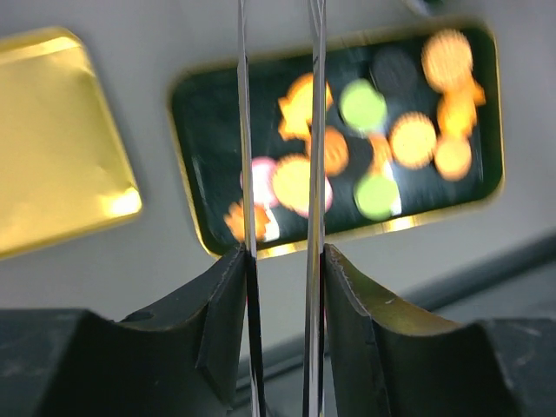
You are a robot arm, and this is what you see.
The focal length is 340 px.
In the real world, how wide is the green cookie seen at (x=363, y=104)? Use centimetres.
roughly 4.6 centimetres
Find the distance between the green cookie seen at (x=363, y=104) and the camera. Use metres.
roughly 0.327 metres
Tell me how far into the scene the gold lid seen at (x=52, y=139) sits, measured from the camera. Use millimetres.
roughly 314 millimetres
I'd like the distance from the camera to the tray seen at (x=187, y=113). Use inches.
roughly 12.6 inches
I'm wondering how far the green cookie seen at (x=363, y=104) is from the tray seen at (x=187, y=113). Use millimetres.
roughly 169 millimetres
